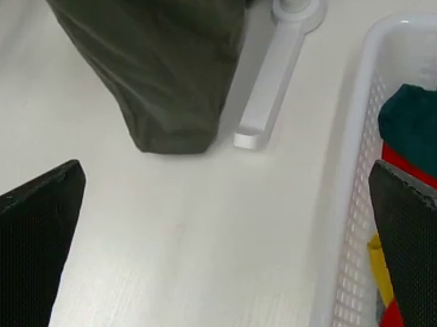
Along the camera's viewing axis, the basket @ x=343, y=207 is 34.2cm out.
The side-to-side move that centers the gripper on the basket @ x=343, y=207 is 8.3cm to the right.
